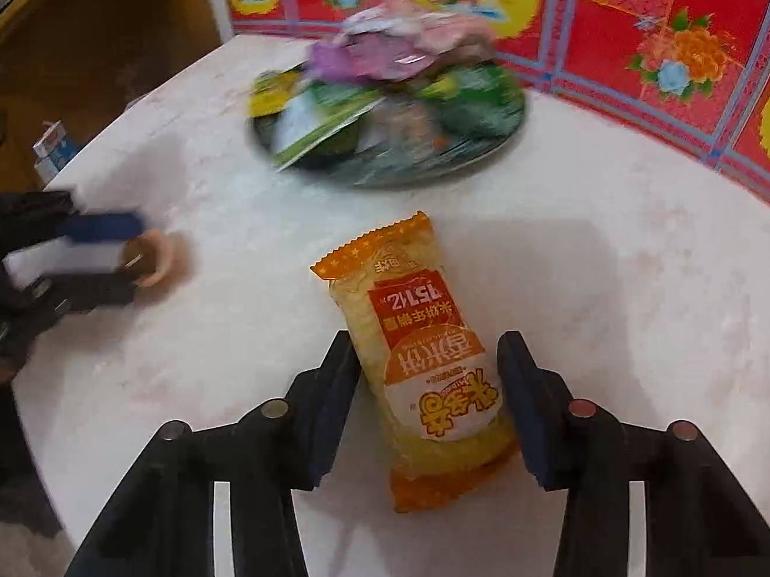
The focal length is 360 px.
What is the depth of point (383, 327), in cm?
11.3
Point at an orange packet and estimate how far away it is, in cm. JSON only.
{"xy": [431, 375], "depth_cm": 10.1}
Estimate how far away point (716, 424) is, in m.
0.100
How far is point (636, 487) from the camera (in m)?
0.092
